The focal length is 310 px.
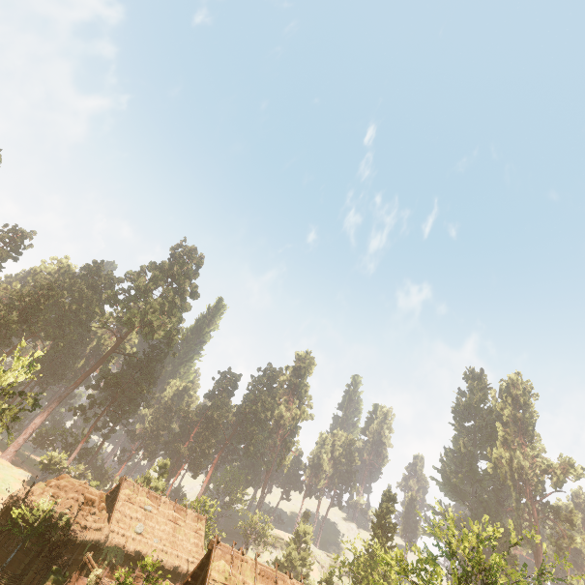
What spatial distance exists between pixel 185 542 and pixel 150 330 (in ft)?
136

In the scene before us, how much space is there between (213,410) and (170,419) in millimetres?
10028

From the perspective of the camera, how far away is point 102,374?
6125cm

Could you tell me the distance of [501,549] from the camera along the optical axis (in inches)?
2446

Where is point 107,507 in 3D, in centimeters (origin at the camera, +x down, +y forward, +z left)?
(2369, 3419, 2035)

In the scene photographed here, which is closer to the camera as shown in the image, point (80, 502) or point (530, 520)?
point (80, 502)

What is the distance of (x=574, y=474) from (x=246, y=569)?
7860 cm

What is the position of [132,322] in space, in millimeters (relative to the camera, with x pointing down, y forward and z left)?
(5980, 61203, 31431)

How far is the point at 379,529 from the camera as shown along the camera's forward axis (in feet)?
178

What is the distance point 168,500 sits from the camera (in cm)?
3736

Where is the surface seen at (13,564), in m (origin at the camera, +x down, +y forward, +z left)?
(20.77, 23.74, 21.33)

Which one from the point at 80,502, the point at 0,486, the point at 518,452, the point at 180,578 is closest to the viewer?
the point at 80,502

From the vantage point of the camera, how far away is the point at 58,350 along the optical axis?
62.4 meters

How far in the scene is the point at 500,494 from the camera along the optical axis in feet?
244

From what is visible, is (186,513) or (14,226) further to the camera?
(14,226)

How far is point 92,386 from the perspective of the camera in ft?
206

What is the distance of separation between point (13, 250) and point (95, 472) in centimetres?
4772

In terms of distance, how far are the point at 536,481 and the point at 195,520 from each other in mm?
75631

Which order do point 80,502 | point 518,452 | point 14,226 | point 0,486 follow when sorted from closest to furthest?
point 80,502
point 0,486
point 14,226
point 518,452

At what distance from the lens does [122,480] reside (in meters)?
34.8

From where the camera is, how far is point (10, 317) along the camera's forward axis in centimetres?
5016

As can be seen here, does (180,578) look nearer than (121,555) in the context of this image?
No

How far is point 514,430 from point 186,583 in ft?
273
